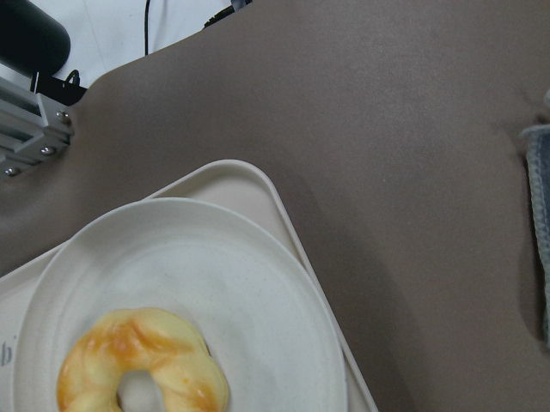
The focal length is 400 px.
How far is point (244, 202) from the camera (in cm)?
24.5
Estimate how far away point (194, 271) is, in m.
0.23
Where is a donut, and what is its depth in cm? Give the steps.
Location: (142, 365)
Edge pixels: (64, 360), (213, 360)
Size in the image = 213 - 64 = 149 px
Actual size ≈ 8.2 cm
Depth = focal length * actual size / size in the image = 400 * 8.2 / 149 = 22.0 cm
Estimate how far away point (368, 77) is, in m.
0.24
